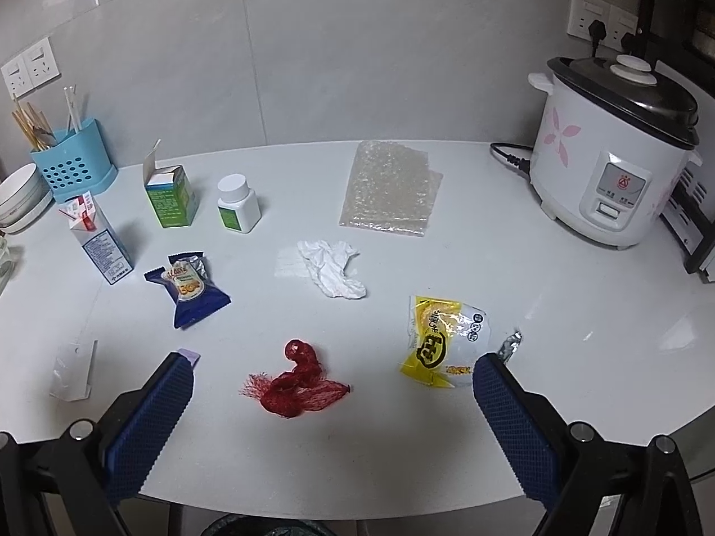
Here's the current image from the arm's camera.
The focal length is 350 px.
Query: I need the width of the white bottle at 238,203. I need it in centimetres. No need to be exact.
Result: That'd be about 5 centimetres.
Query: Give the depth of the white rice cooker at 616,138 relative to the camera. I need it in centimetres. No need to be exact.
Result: I'd say 27 centimetres.
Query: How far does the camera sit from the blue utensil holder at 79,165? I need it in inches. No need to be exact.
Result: Somewhere near 19 inches.
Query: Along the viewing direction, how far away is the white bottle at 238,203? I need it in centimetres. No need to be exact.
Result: 40 centimetres.
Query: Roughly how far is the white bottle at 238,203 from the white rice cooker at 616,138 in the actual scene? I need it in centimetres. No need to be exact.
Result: My estimate is 45 centimetres.
